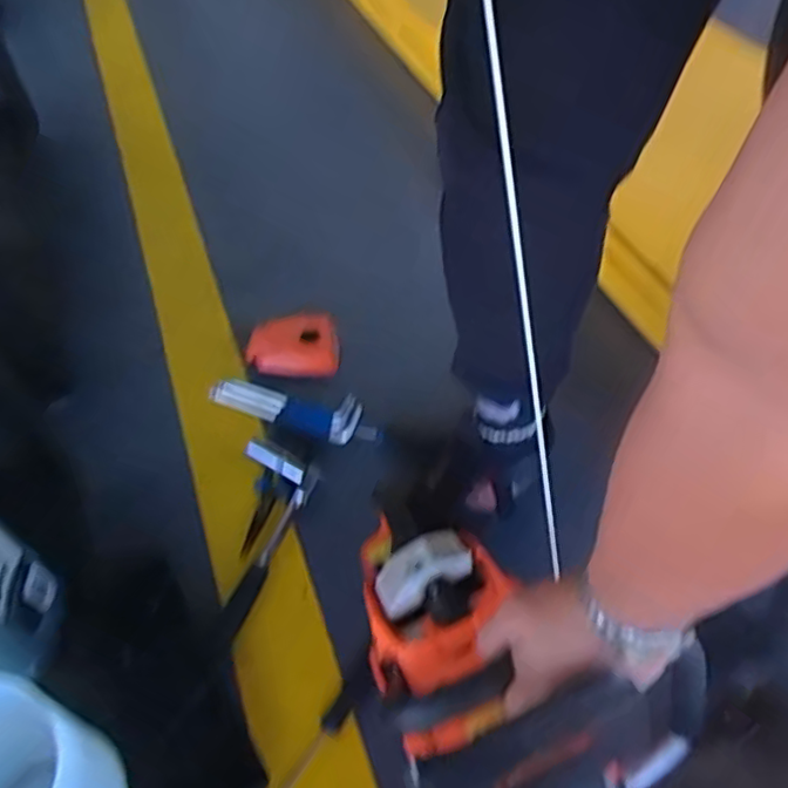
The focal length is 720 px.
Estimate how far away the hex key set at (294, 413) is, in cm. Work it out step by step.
Edge pixels: (219, 404), (375, 427)
True span parallel to the image plane: about 21.5 cm
Span in pixels = sqrt((375 - 219)^2 + (427 - 404)^2) = 158 px
Distance = focal length * true span / span in pixels = 720 * 21.5 / 158 = 98.0 cm
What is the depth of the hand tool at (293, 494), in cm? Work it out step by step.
Edge pixels: (309, 464), (215, 647)
True span parallel to the image plane: about 23.7 cm
Span in pixels = sqrt((309 - 215)^2 + (647 - 464)^2) = 206 px
Distance = focal length * true span / span in pixels = 720 * 23.7 / 206 = 82.8 cm
